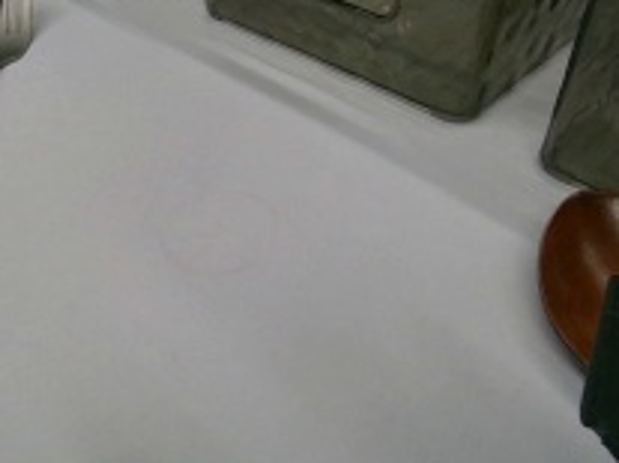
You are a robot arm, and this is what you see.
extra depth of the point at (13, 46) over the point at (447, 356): 0.119 metres.
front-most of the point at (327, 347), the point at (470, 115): The point at (327, 347).
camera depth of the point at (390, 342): 0.187 metres.
